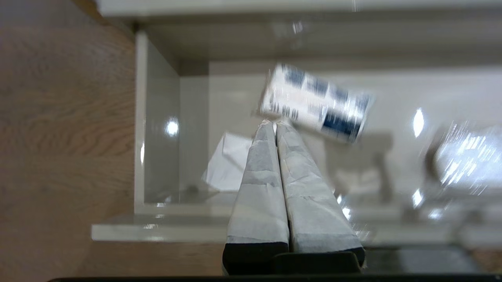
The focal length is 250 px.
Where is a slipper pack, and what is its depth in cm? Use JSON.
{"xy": [466, 156], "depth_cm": 46.3}
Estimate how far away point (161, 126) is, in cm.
42.7
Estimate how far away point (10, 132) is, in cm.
98.1
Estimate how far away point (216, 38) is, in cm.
41.3
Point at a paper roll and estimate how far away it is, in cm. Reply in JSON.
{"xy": [227, 164], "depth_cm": 50.1}
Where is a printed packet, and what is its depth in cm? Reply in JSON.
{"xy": [315, 103], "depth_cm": 46.6}
